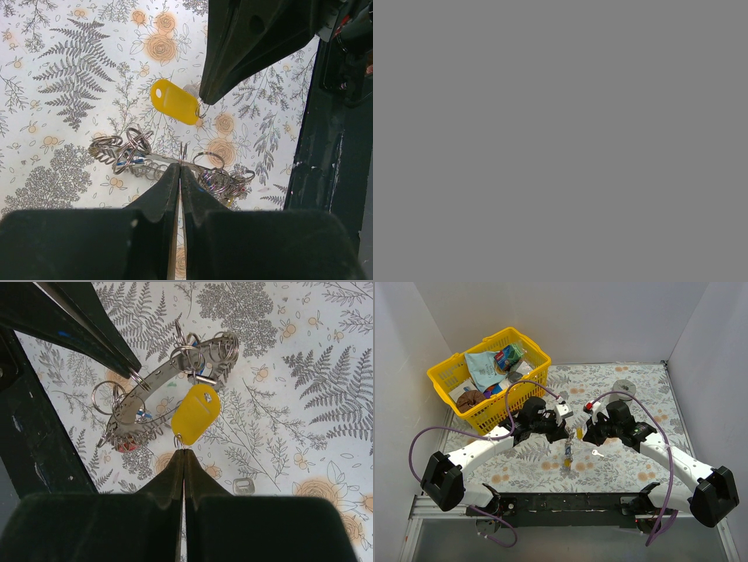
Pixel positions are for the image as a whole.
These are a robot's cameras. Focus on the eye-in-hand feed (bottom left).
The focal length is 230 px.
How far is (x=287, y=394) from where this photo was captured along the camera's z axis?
0.265 meters

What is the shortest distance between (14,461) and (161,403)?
0.852 feet

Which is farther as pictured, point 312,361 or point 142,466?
point 142,466

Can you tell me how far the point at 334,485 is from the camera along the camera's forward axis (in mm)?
248

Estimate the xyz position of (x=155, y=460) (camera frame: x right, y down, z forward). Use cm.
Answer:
(-4.0, 4.7, 30.0)

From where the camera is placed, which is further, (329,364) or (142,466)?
(142,466)

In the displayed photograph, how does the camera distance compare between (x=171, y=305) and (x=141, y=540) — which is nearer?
(x=141, y=540)

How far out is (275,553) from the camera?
2.9 centimetres

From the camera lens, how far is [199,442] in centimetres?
28.7

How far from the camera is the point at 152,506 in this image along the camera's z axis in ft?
0.121

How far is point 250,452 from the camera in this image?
272 millimetres

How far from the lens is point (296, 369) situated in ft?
0.866

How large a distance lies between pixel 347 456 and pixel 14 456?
0.461 m

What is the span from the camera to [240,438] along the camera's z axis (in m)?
0.276

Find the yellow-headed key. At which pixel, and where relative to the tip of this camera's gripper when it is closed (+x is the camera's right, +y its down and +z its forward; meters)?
(195, 414), offset (0.006, -0.025, -0.017)

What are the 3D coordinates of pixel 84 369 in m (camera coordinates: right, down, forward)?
(-0.150, -0.080, 0.334)

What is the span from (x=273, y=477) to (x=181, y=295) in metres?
0.260

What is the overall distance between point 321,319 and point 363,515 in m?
0.220
